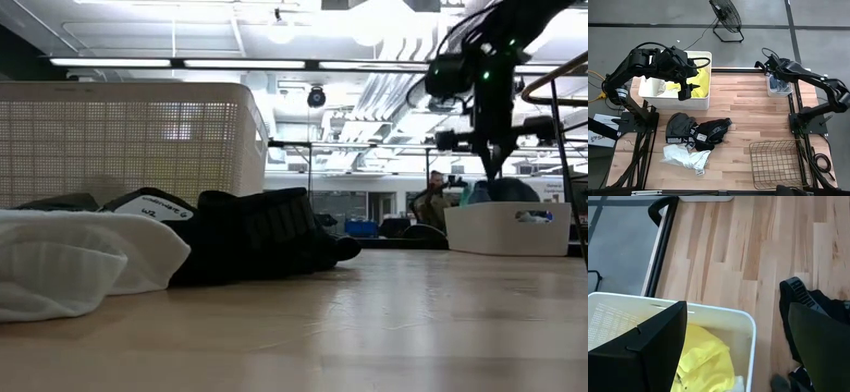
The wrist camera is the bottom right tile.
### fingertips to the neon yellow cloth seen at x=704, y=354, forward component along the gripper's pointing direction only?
About 21.7 centimeters.

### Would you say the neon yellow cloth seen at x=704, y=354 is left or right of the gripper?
It's left for the neon yellow cloth seen at x=704, y=354.

